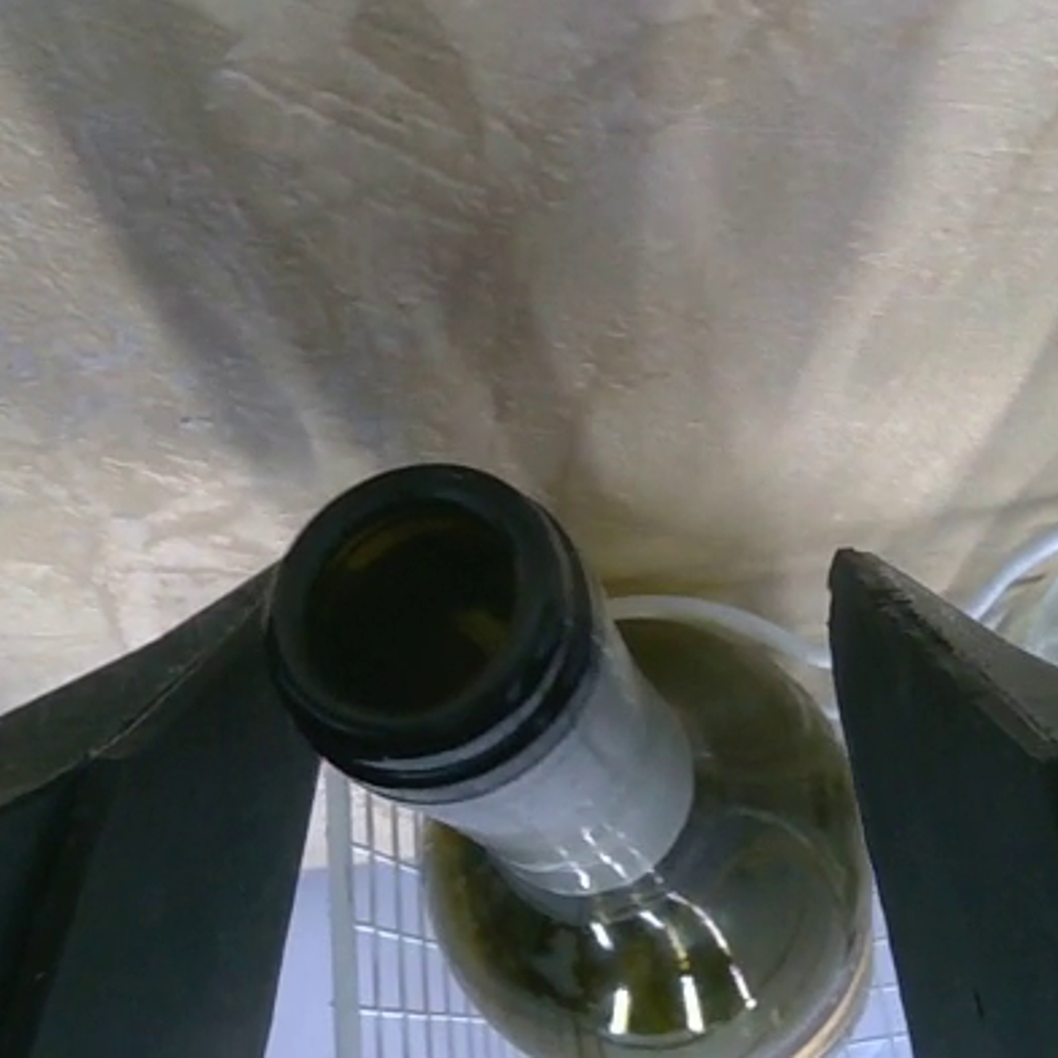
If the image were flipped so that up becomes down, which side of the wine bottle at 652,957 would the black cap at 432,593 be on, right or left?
left
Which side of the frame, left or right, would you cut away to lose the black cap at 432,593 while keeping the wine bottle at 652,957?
left
